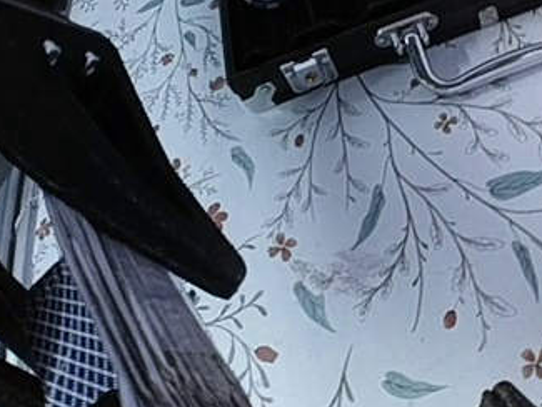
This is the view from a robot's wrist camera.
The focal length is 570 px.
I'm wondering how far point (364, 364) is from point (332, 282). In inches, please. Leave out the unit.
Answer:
1.7
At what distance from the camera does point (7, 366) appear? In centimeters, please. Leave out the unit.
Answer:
12.5
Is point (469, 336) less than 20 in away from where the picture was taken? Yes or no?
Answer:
Yes.
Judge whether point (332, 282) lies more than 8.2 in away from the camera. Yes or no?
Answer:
Yes.
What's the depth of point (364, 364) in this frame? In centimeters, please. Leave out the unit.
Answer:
23.8
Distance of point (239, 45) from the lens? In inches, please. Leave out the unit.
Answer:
12.7
